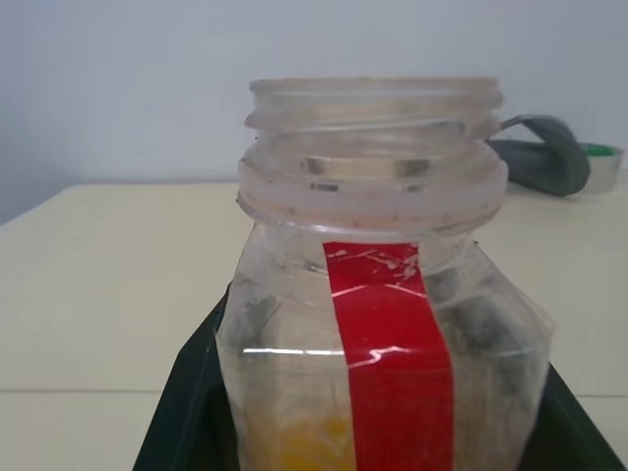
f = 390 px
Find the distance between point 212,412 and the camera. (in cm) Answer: 6.1cm
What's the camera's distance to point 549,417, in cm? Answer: 6.6cm
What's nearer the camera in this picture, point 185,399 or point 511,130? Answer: point 185,399
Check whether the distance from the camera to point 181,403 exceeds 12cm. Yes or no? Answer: no
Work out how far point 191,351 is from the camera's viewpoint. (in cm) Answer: 7.1cm
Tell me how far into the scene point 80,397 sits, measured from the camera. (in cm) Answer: 22.6cm
